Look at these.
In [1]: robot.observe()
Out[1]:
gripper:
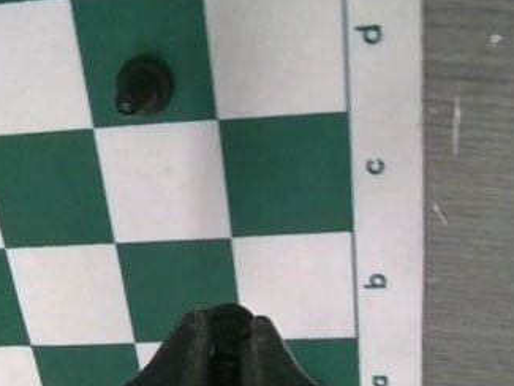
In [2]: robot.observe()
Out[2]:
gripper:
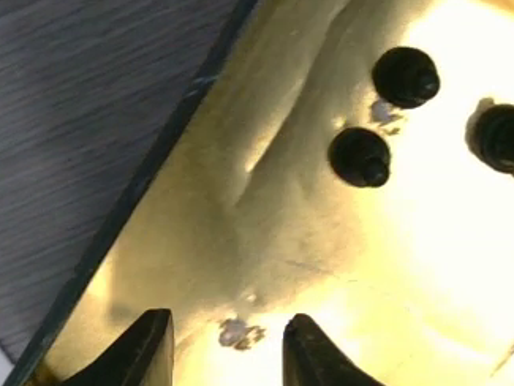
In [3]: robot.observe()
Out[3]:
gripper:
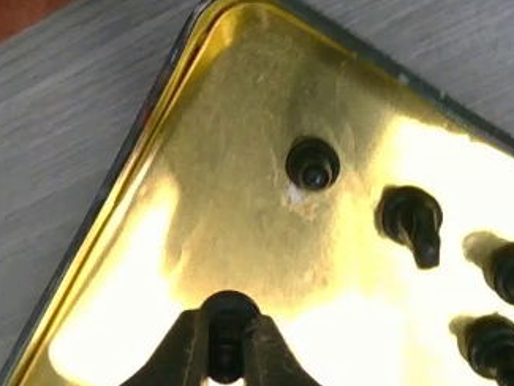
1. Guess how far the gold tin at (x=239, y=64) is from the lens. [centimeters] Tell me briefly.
Close to 19.9 centimeters.
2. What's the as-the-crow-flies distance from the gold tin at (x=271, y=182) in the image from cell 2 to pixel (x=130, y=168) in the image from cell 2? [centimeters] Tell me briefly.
Best guess: 4.0 centimeters.
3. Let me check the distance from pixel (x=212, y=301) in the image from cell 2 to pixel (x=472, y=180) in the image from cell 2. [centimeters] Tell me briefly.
Close to 8.2 centimeters.
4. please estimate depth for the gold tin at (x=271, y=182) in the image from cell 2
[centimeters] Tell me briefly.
Somewhere near 19.3 centimeters.
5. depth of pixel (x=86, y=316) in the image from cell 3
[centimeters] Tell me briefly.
Close to 22.0 centimeters.
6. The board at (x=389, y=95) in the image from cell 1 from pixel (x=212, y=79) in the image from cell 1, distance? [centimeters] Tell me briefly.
approx 5.0 centimeters
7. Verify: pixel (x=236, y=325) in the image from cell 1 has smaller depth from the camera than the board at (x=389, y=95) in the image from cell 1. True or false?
true
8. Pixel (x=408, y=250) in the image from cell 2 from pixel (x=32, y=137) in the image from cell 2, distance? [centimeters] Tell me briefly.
~11.2 centimeters
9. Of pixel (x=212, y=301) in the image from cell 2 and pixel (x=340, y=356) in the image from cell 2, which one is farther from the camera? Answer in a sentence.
The more distant is pixel (x=212, y=301) in the image from cell 2.
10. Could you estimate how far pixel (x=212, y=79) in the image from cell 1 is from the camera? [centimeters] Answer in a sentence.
It's about 19.5 centimeters away.
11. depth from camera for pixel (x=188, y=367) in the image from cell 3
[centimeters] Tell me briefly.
Approximately 10.8 centimeters.
